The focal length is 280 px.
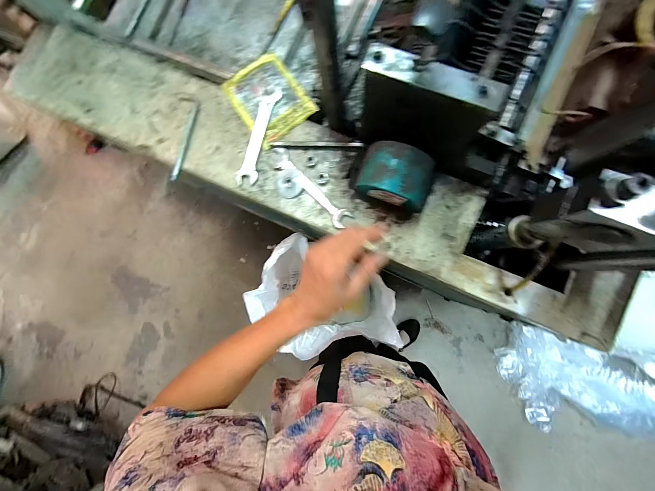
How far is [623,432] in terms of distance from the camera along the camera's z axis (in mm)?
1191

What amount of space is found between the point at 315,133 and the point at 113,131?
14.76 inches

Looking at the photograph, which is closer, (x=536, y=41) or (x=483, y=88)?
(x=483, y=88)

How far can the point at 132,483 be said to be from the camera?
0.223 metres

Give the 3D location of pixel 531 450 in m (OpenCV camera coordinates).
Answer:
(0.926, 0.933, 1.257)

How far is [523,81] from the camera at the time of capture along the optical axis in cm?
38.3

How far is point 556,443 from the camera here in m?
1.253

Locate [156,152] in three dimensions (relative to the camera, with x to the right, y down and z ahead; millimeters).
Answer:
(-307, -167, 495)

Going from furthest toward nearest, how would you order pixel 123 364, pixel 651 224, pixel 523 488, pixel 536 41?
pixel 123 364 > pixel 523 488 > pixel 536 41 > pixel 651 224

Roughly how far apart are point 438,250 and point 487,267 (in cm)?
7.9

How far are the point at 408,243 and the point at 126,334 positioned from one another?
5.363ft

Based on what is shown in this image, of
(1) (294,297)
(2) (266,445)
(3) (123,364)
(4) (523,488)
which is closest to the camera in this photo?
(2) (266,445)

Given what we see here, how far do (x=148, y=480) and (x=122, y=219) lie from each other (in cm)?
162.4

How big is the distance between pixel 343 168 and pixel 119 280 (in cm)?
163.9

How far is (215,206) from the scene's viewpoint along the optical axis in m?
1.399

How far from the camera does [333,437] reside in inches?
10.04

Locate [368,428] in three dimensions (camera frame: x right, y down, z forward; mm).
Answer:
(38, 168, 254)

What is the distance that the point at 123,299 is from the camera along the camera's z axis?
4.846 feet

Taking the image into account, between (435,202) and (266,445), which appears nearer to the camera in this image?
(266,445)

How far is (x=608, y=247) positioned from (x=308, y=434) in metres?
0.331

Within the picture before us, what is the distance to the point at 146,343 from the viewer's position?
1437mm

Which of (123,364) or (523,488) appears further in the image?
(123,364)

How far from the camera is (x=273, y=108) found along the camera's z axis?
0.478 m
